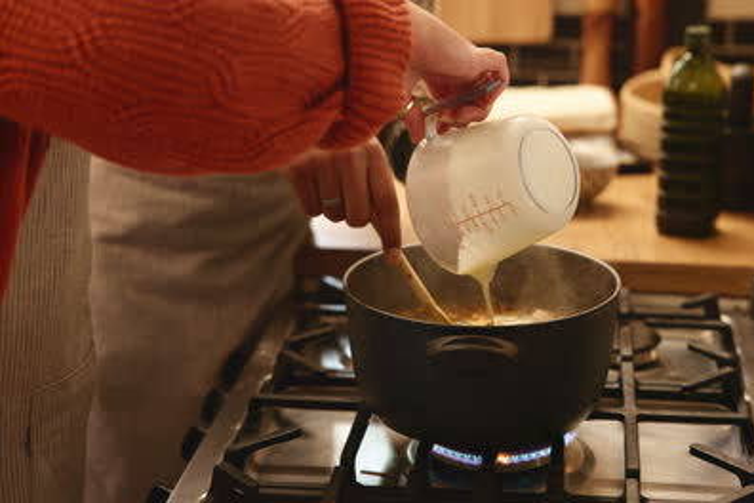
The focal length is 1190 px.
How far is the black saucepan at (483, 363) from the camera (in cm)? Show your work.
Edge pixels: (349, 346), (613, 346)
Physical size ~ 22.0 cm
Size in the image = 613 - 349 = 264 px
Depth = focal length * physical size / size in the image = 1190 * 22.0 / 264 = 99.2 cm
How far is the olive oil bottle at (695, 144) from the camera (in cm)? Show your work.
Edge pixels: (701, 25), (687, 238)
Physical size ~ 28.4 cm
Size in the image = sqrt((701 - 687)**2 + (238 - 25)**2) = 213 px
Depth = focal length * physical size / size in the image = 1190 * 28.4 / 213 = 158.7 cm
